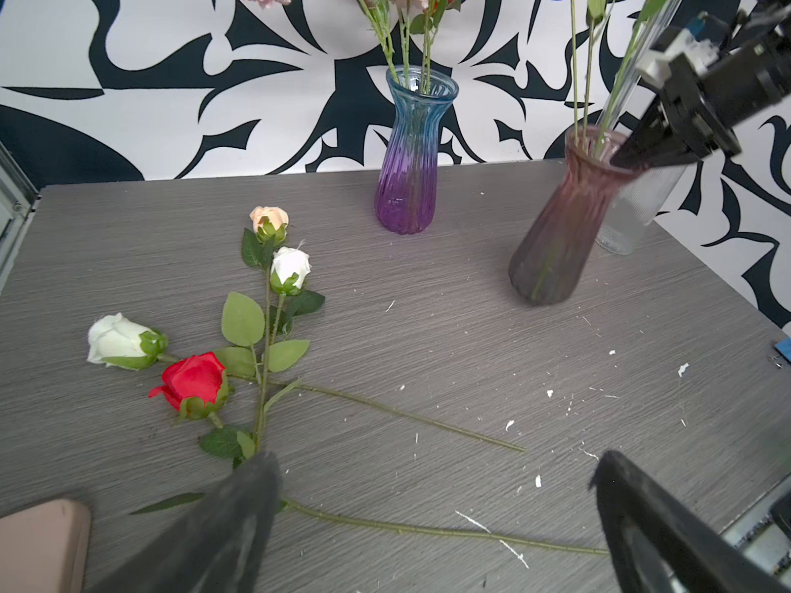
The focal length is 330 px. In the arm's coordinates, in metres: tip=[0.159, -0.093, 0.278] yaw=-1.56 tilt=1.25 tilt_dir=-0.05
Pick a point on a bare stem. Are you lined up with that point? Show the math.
Bare stem: pixel (399, 528)
Where the gripper would land, going straight down: (378, 582)
Error right in the picture ≈ 0.015 m
Error up in the picture ≈ 0.037 m
Picture right, in the arm's axes = (cos(yaw), sin(yaw)) = (cos(-1.56), sin(-1.56)) = (0.011, -1.000)
Picture up, in the arm's axes = (-sin(yaw), cos(yaw)) = (1.000, 0.011)
Move = error right × picture right + error up × picture up = 0.015 × (0.011, -1.000) + 0.037 × (1.000, 0.011) = (0.037, -0.015) m
Target = tip + move = (0.159, -0.093) + (0.037, -0.015) = (0.196, -0.108) m
Distance to move = √(0.037² + (-0.015)²) = 0.040 m
Lined up (within 0.02 m)? 0.040 ≥ 0.02, so no
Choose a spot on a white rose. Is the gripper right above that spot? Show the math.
White rose: pixel (290, 260)
Where the gripper would land, going straight down: (378, 582)
Error right in the picture ≈ -0.150 m
Error up in the picture ≈ 0.304 m
Picture right, in the arm's axes = (cos(yaw), sin(yaw)) = (cos(-1.56), sin(-1.56)) = (0.011, -1.000)
Picture up, in the arm's axes = (-sin(yaw), cos(yaw)) = (1.000, 0.011)
Move = error right × picture right + error up × picture up = -0.150 × (0.011, -1.000) + 0.304 × (1.000, 0.011) = (0.302, 0.153) m
Target = tip + move = (0.159, -0.093) + (0.302, 0.153) = (0.461, 0.060) m
Distance to move = √(0.302² + 0.153²) = 0.339 m
Lined up (within 0.02 m)? 0.339 ≥ 0.02, so no
